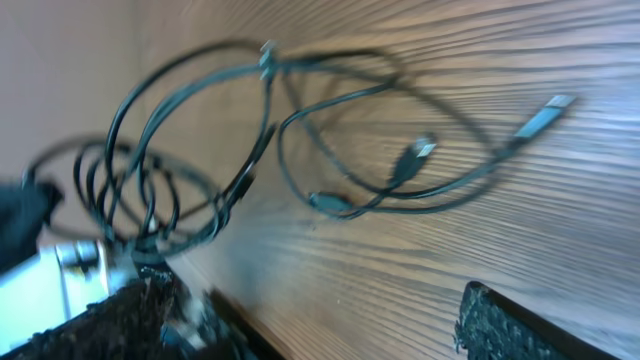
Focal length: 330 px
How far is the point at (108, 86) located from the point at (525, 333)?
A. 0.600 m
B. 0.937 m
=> B
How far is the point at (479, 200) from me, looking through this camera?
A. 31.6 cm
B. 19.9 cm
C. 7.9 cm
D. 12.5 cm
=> B
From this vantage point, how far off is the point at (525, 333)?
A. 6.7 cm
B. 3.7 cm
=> A
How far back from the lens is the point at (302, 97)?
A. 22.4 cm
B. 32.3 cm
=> B
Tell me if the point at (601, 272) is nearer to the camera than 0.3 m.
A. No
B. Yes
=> B
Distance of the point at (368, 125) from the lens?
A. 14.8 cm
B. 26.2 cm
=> B
